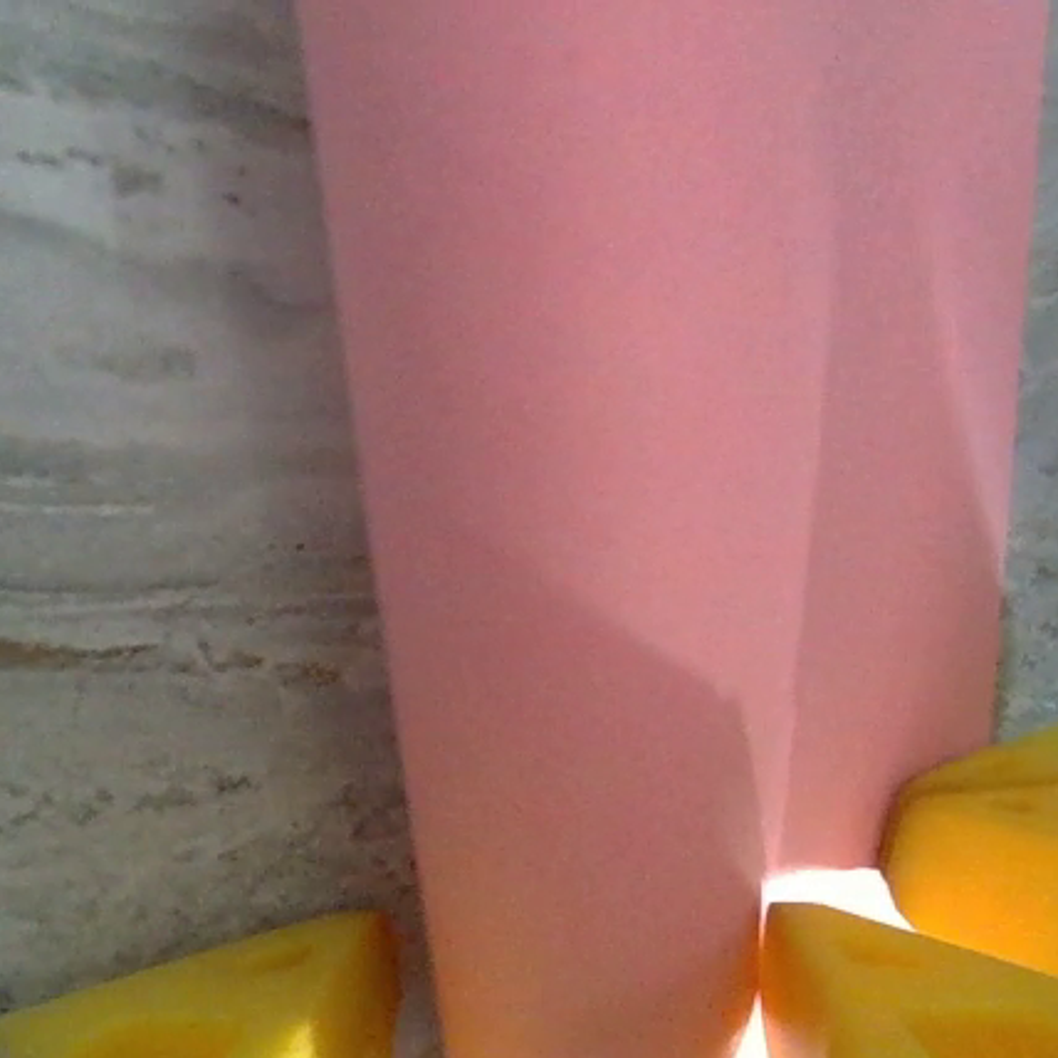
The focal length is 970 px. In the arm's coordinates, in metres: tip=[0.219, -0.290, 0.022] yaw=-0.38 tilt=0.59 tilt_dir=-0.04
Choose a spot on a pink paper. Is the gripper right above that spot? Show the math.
Pink paper: at (683, 258)
Going straight down, the gripper lands at: (569, 959)
Error right in the image ≈ 0.011 m
Error up in the image ≈ 0.065 m
Image right, in the arm's axes = (cos(yaw), sin(yaw)) = (cos(-0.38), sin(-0.38)) = (0.929, -0.371)
Image up, in the arm's axes = (-sin(yaw), cos(yaw)) = (0.371, 0.929)
Move = error right × image right + error up × image up = 0.011 × (0.929, -0.371) + 0.065 × (0.371, 0.929) = (0.034, 0.056) m
Goal = tip + move = (0.219, -0.290) + (0.034, 0.056) = (0.253, -0.234) m
Length of the move = √(0.034² + 0.056²) = 0.066 m
Lined up (within 0.02 m)? 0.066 ≥ 0.02, so no
